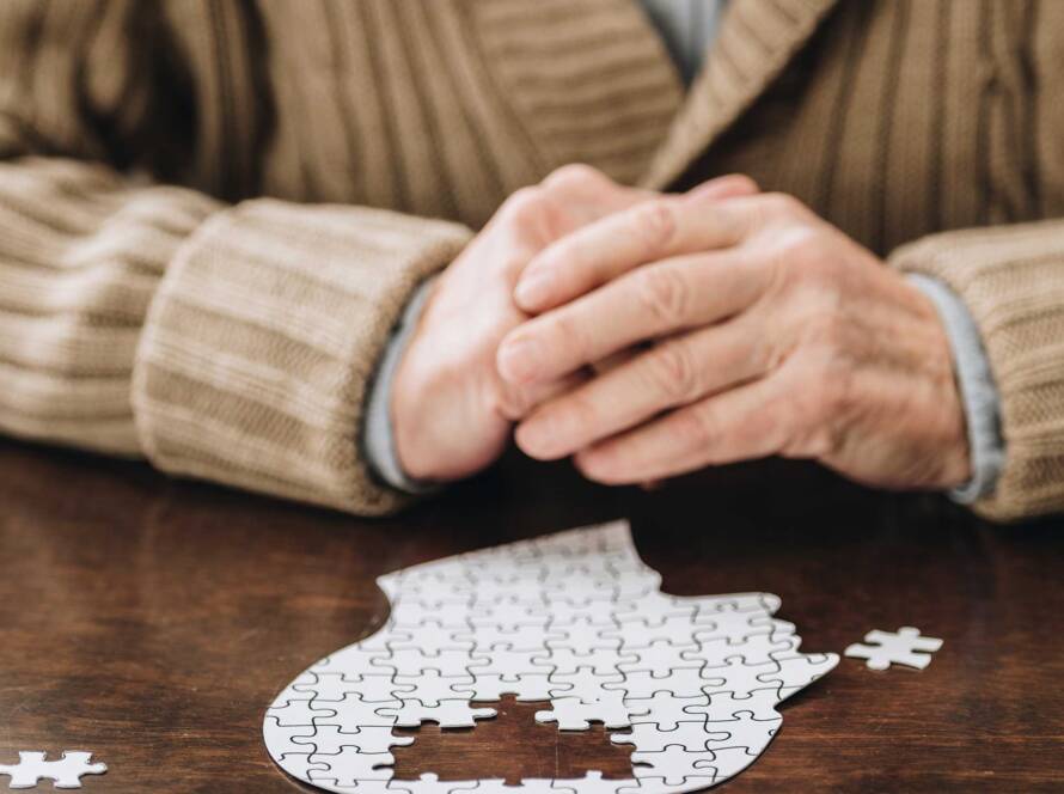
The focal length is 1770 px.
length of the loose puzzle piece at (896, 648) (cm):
3
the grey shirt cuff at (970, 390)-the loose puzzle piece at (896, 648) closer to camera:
loose puzzle piece
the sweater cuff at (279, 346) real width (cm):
12
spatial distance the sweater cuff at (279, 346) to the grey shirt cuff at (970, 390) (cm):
25
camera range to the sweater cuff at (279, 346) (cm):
65
